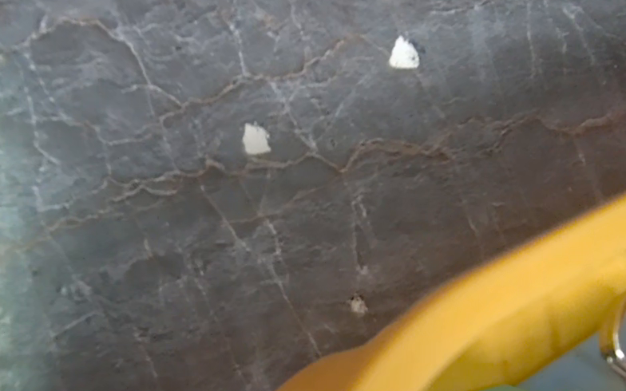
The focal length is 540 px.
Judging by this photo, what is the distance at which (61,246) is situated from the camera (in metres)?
0.105

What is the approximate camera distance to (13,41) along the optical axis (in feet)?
0.368

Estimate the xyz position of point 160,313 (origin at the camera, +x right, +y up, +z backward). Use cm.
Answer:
(-3.3, -2.4, -10.9)

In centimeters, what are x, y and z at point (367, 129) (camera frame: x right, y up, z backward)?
(1.3, 1.4, -14.3)

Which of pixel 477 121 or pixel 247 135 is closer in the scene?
pixel 247 135

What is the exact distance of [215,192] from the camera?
0.400ft

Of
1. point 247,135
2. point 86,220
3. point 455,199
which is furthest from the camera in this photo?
point 455,199

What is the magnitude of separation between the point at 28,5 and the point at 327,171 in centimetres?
7.5

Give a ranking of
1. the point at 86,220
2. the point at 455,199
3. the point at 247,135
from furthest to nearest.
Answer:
the point at 455,199 > the point at 247,135 > the point at 86,220

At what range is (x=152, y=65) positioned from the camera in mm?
124

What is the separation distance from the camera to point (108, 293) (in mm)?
106

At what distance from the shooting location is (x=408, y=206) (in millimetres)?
143

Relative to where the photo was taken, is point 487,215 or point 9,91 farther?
point 487,215

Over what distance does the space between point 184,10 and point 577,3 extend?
121mm

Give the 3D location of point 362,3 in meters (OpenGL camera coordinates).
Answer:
(0.011, 0.045, -0.153)

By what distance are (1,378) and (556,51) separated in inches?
6.66

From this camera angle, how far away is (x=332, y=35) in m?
0.146

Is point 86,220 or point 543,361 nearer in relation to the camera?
point 86,220

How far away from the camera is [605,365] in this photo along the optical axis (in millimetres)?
132

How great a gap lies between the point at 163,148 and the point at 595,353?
11.2 cm

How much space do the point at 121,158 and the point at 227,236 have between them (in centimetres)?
2.8

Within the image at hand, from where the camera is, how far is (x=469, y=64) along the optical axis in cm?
16.3

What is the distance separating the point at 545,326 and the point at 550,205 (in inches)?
1.31
